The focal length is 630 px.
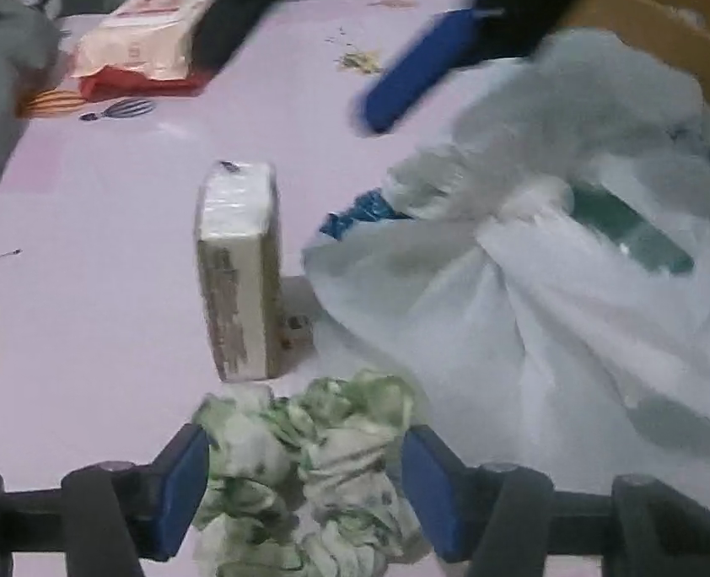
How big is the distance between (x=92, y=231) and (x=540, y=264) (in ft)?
0.797

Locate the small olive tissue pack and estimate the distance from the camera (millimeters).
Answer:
[239, 269], 217 millimeters

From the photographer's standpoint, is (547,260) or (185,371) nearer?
(547,260)

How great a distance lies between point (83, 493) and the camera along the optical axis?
8.8cm

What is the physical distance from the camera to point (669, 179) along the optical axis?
0.619 feet

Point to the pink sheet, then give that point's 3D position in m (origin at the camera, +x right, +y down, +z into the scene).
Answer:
(98,306), at (-0.119, 0.008, 0.275)

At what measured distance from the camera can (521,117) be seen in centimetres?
22.8

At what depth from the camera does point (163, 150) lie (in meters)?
0.398

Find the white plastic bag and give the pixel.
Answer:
[594, 256]

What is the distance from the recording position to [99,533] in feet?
0.251

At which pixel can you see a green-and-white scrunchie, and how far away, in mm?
(313,488), 181 mm

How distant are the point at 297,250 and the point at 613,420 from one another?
18.7cm

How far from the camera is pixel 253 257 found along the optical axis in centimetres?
21.4

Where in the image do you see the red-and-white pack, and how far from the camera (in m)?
[143,40], 0.466 m

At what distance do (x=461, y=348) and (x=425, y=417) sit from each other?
2.3 cm

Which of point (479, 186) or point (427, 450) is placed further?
point (479, 186)

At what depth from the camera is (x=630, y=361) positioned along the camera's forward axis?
0.162 m

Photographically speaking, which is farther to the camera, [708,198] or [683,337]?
[708,198]

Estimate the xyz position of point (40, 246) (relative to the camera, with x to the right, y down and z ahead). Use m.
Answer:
(-0.169, -0.023, 0.309)

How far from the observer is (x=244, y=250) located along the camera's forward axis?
0.695 feet

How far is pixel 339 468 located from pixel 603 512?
101 mm

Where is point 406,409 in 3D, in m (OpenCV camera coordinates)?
(0.015, 0.036, 0.184)
